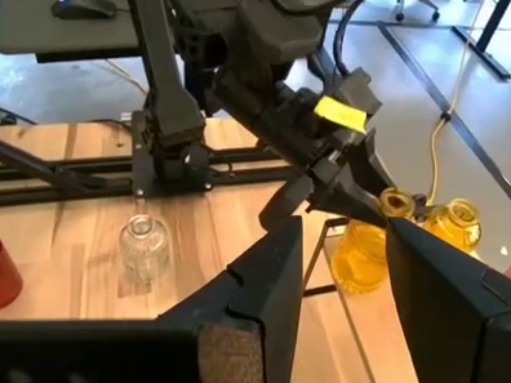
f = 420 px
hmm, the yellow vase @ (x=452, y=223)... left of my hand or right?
Right, as far as I can tell.
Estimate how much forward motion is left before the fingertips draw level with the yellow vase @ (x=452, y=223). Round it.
Something like 0.31 m.
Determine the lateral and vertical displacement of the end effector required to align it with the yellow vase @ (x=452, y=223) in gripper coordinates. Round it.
It's 0.14 m to the right and 0.17 m down in the gripper's frame.
